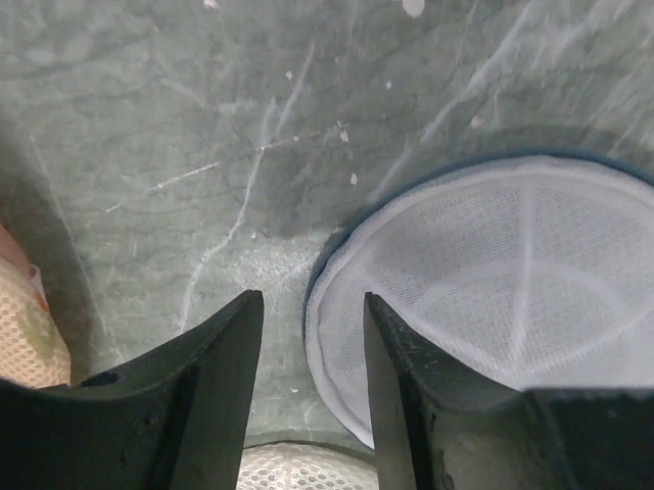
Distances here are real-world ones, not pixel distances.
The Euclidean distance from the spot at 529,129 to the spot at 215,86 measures 11 centimeters.
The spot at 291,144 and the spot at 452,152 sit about 6 centimeters from each other.
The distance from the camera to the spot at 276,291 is 18 centimeters.
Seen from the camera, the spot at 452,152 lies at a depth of 16 centimeters.
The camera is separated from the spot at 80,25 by 15 centimeters.
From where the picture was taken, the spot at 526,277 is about 15 centimeters away.
